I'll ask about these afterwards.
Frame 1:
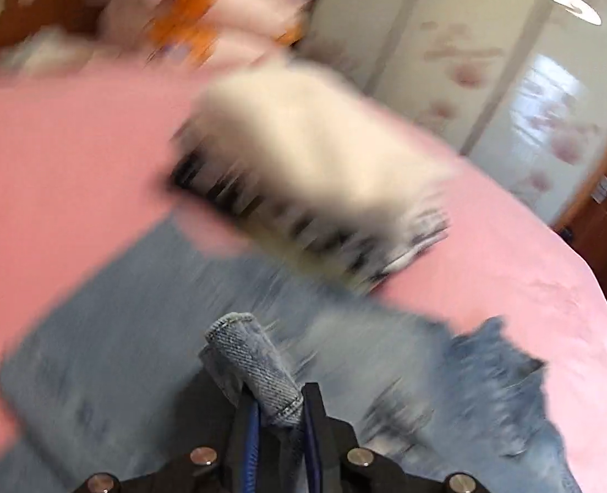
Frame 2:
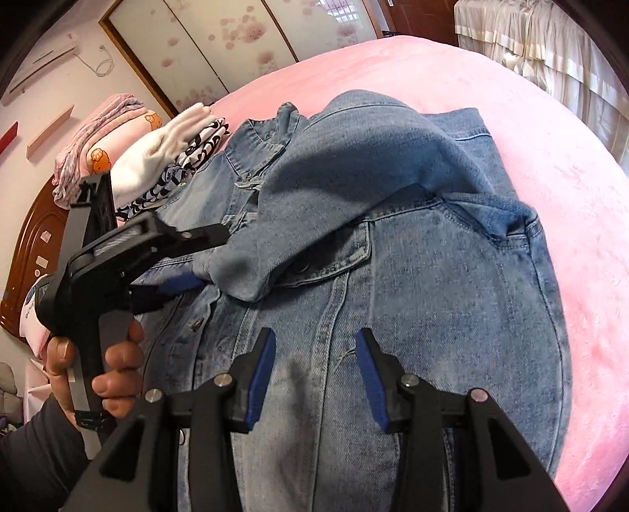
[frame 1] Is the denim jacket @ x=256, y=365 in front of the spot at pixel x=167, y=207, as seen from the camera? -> yes
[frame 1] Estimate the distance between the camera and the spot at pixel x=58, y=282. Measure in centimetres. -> approx. 21.9 cm
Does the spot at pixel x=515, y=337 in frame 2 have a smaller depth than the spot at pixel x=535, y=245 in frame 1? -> yes
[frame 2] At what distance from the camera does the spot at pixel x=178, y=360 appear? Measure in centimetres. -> approx. 18.0 cm
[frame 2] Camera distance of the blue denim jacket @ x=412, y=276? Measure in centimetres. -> approx. 15.1 cm
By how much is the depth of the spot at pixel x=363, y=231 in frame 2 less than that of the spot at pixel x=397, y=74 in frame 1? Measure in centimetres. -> 169.2 cm
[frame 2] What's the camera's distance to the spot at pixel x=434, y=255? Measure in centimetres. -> approx. 14.9 cm
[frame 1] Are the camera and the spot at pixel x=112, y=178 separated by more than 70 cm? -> no
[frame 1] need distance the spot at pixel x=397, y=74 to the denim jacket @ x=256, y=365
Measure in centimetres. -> approx. 218.6 cm
